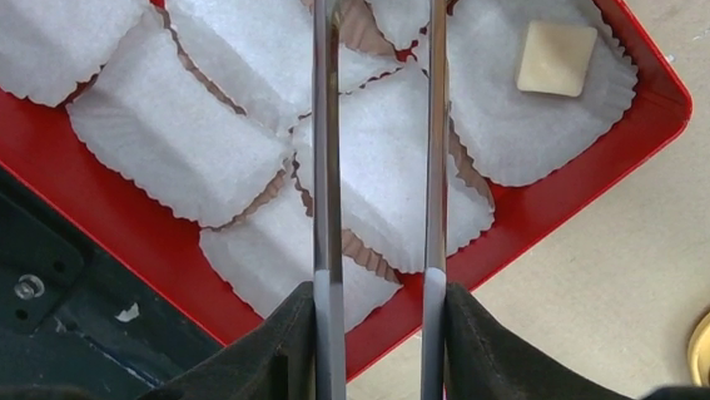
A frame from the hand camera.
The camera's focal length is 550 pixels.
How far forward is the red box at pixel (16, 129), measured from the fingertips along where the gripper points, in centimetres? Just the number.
8.8
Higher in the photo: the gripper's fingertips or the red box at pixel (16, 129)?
the red box at pixel (16, 129)
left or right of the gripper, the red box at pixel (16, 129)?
left
